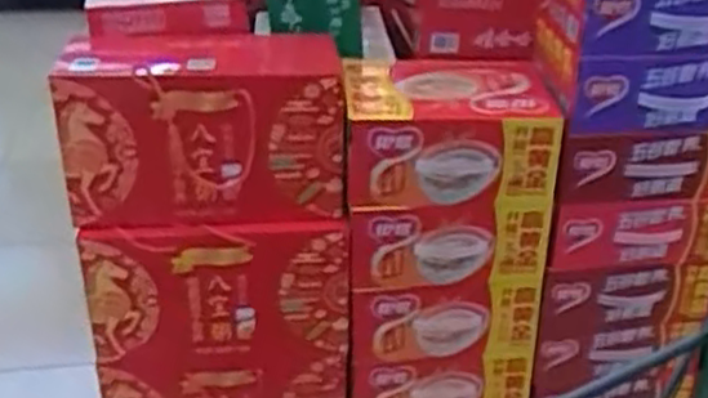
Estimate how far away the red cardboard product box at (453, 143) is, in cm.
122.1
